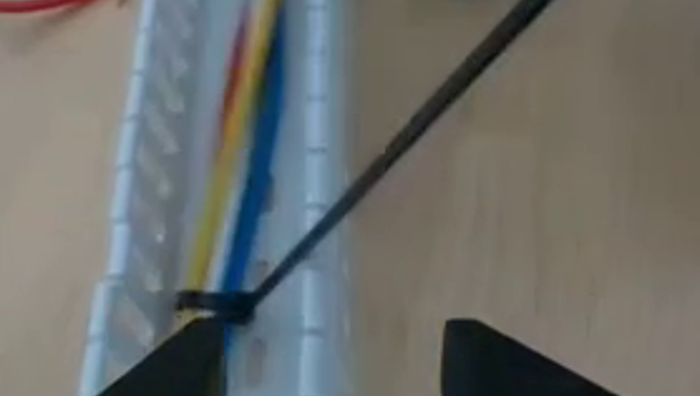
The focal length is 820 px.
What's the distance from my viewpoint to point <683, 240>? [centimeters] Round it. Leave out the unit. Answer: 21
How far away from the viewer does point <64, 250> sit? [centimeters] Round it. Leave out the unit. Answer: 24
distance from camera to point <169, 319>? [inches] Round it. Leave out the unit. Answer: 8
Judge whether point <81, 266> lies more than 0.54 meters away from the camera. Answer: No.
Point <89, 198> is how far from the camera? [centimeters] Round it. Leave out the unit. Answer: 24
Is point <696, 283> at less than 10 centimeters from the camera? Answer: No.
